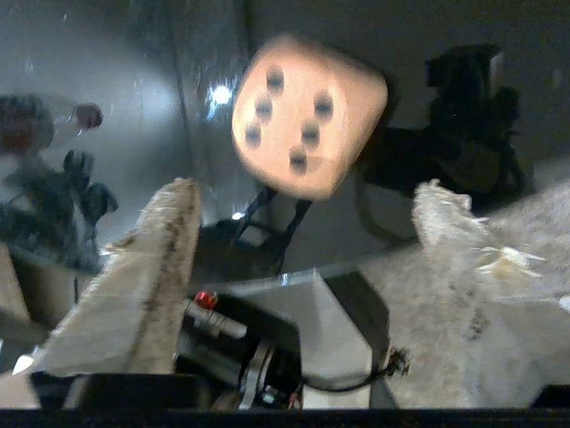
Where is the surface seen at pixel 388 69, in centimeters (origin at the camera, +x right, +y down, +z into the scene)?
(4.5, -6.4, 16.9)

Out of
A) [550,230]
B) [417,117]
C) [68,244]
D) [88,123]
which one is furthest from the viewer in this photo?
[550,230]

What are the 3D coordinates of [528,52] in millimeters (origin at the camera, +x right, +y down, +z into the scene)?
(94, -62, 149)

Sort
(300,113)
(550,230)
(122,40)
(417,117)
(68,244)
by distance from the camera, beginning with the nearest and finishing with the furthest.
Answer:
(300,113), (417,117), (122,40), (68,244), (550,230)

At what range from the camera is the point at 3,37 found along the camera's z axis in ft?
0.871

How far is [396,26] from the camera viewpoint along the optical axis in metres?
0.164

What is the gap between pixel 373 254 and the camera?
0.671 feet

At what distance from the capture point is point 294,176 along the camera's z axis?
149 millimetres

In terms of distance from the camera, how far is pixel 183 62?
0.213 meters

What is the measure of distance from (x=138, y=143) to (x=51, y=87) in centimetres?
8.3

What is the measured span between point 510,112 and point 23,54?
30.5 cm

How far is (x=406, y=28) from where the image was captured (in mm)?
163

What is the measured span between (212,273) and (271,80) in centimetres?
14.5

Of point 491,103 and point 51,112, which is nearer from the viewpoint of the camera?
point 491,103

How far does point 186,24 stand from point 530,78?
16.6 cm

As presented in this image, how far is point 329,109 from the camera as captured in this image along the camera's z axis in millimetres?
137

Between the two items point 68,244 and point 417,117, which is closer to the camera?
point 417,117

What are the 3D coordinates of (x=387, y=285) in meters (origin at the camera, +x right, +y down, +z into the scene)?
(0.174, 0.122, 0.659)

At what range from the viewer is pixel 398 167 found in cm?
18.2

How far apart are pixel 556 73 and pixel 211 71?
157 millimetres

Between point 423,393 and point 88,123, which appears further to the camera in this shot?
point 423,393

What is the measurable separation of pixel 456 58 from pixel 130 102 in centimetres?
18.5

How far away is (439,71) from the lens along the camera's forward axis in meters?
0.163
